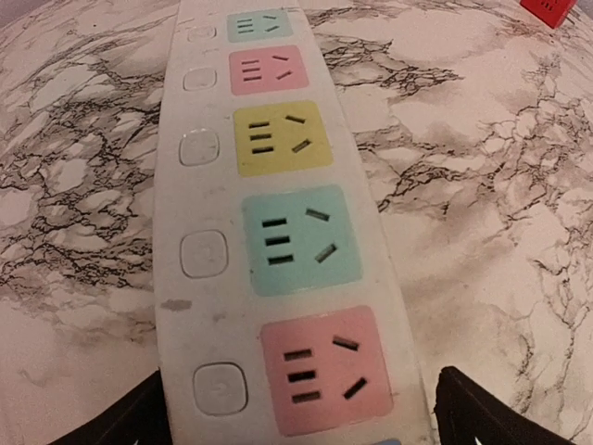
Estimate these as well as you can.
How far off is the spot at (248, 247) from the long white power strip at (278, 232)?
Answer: 1.0 cm.
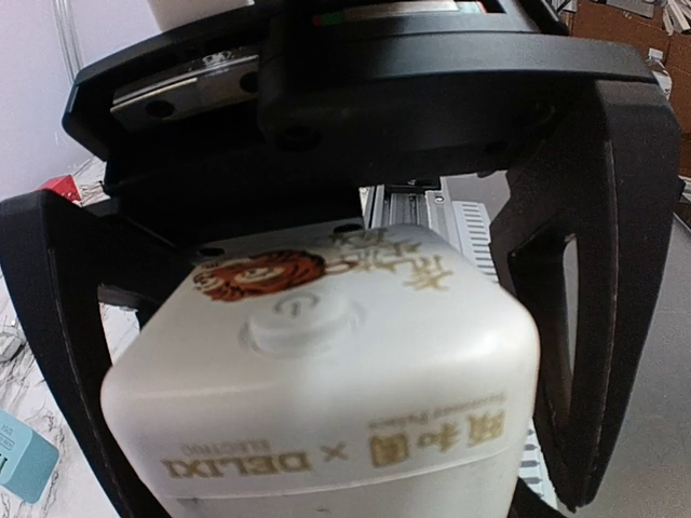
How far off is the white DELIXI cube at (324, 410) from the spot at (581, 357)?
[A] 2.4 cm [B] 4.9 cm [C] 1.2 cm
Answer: B
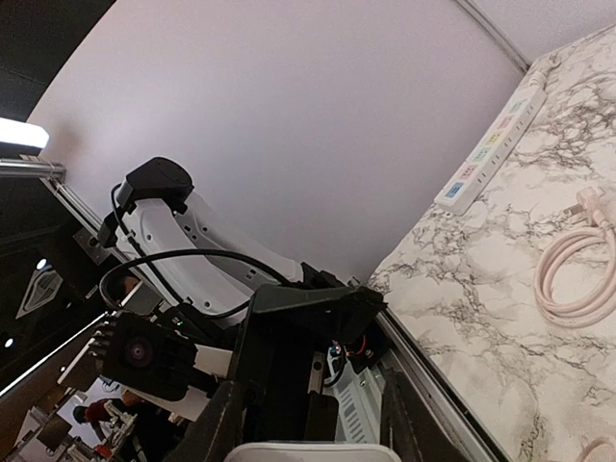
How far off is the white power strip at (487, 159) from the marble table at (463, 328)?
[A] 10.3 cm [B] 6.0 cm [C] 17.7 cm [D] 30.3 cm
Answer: D
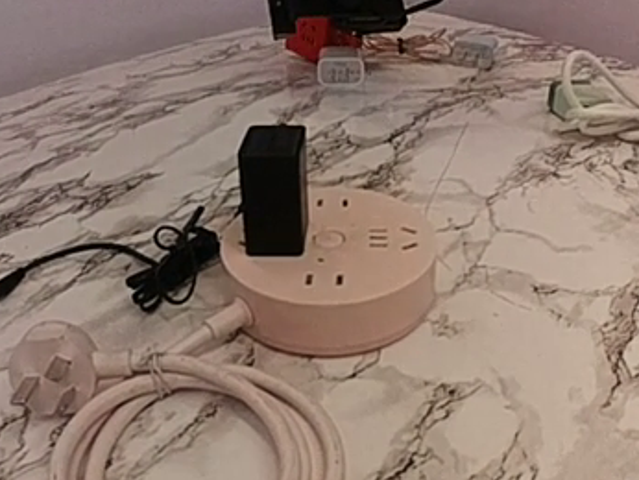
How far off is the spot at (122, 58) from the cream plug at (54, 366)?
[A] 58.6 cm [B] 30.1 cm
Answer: A
